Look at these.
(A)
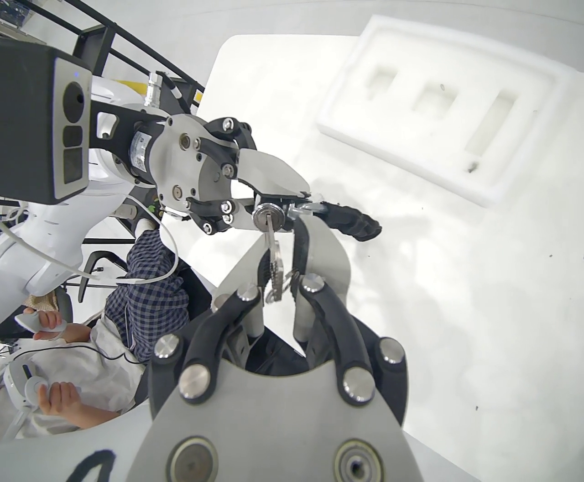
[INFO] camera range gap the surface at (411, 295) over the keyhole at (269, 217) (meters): 0.213
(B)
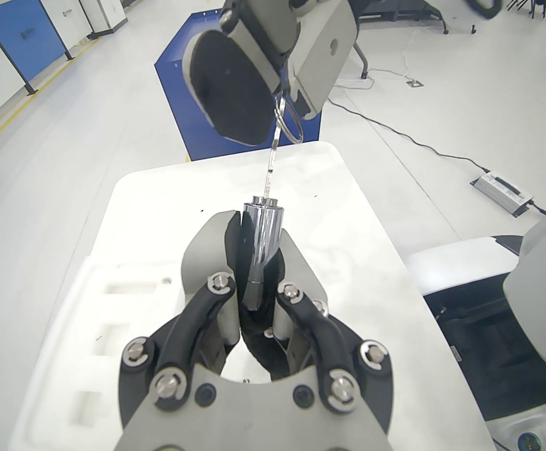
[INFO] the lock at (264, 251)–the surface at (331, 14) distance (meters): 0.097
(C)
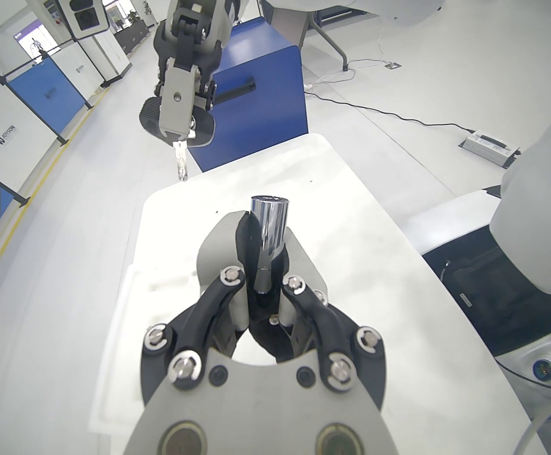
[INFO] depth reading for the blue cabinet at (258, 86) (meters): 0.563
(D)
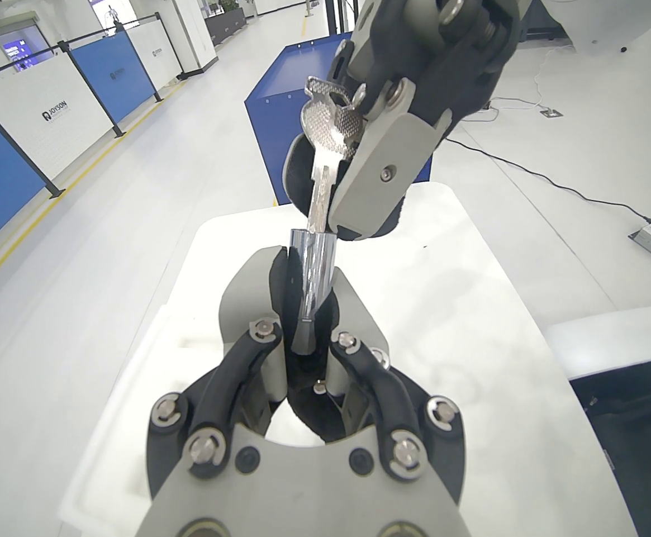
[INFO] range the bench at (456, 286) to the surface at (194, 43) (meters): 6.120
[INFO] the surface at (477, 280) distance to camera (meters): 0.434
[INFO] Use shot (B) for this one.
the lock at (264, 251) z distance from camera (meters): 0.100
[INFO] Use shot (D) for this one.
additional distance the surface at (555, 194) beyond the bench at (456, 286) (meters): 0.988
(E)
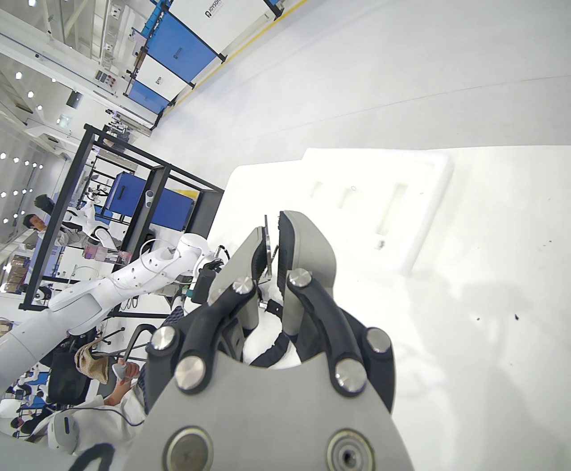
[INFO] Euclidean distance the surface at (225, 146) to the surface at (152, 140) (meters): 4.246
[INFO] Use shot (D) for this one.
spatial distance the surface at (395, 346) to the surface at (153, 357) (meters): 0.361
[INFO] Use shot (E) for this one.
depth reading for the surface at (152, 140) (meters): 5.419
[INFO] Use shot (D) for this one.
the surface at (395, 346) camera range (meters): 0.380
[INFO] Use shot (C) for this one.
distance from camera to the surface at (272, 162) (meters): 0.602
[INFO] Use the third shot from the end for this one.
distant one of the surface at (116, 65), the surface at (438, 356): surface at (116, 65)
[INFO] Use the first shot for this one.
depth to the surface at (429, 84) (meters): 0.309
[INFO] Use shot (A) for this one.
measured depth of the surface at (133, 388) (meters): 0.653
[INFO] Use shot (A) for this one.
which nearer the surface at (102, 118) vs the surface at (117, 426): surface at (102, 118)
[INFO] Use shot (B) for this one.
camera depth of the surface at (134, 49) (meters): 3.421
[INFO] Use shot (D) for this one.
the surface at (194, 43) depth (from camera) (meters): 4.364
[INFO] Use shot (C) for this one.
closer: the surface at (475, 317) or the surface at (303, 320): surface at (303, 320)
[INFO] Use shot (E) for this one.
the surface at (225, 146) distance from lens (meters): 2.383
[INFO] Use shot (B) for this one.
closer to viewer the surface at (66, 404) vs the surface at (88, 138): surface at (66, 404)
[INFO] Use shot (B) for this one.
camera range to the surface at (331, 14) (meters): 0.088
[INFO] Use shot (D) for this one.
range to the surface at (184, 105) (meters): 3.705
